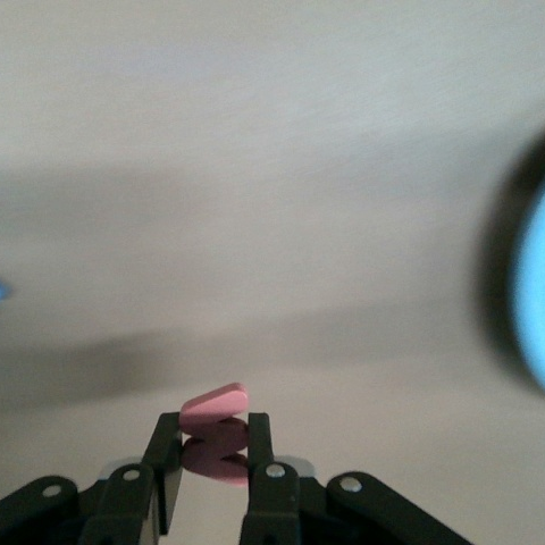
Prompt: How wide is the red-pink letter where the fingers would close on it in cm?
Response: 2.1 cm

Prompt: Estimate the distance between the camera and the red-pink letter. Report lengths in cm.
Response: 14.6 cm

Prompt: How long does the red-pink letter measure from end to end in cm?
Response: 3.1 cm

